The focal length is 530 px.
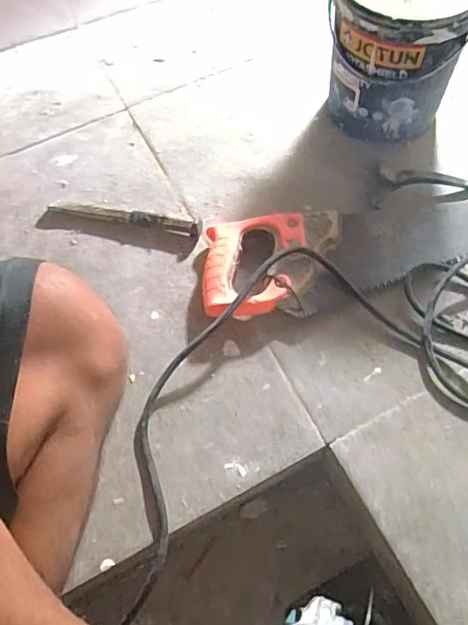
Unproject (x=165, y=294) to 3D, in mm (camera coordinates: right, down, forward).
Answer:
(-73, -20, 573)

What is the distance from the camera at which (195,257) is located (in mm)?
591

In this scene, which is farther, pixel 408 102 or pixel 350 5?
pixel 408 102

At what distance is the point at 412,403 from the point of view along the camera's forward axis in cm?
50.7

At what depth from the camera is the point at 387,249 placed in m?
0.570

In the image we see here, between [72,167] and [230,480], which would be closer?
[230,480]

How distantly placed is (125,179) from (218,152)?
12.2cm

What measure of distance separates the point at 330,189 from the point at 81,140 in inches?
12.91

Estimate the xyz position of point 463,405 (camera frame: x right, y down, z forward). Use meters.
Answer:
(0.219, 0.089, 0.503)

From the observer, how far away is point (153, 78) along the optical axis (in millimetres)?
725

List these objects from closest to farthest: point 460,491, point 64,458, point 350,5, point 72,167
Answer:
point 64,458, point 460,491, point 350,5, point 72,167

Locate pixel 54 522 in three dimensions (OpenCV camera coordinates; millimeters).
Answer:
(-125, 146, 380)

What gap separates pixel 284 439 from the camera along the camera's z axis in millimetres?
500

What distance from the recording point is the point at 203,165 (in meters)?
0.657

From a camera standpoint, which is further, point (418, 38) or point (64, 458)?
point (418, 38)

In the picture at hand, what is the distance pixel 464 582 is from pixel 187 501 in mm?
240

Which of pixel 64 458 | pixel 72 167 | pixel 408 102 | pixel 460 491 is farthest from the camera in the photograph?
pixel 72 167

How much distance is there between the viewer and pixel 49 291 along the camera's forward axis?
0.388 meters

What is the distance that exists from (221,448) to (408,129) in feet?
1.415

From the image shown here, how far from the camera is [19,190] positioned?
0.652 m

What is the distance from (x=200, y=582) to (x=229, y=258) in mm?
327

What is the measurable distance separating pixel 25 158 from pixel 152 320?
0.969ft

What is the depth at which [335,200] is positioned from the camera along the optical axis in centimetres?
60.4
